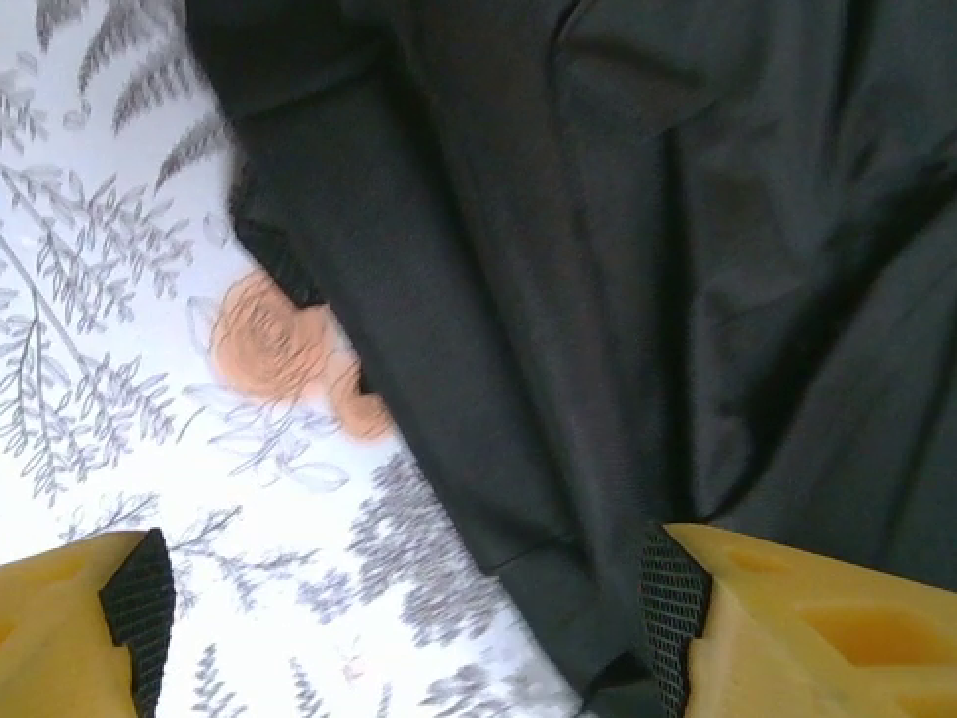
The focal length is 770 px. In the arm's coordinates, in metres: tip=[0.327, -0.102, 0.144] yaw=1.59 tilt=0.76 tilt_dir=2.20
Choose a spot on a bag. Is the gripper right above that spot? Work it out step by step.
Bag: at (610, 101)
Where the gripper would land: (90, 399)
Error right in the picture: about 0.086 m
Error up in the picture: about 0.069 m
Picture right, in the arm's axes = (cos(yaw), sin(yaw)) = (cos(1.59), sin(1.59)) = (-0.019, 1.000)
Picture up, in the arm's axes = (-sin(yaw), cos(yaw)) = (-1.000, -0.019)
Move = error right * picture right + error up * picture up = 0.086 * (-0.019, 1.000) + 0.069 * (-1.000, -0.019) = (-0.071, 0.085) m
New position = tip + move = (0.327, -0.102) + (-0.071, 0.085) = (0.256, -0.017) m
Length of the move = sqrt((-0.071)^2 + 0.085^2) = 0.111 m
Lined up (within 0.02 m)? 0.111 >= 0.02, so no
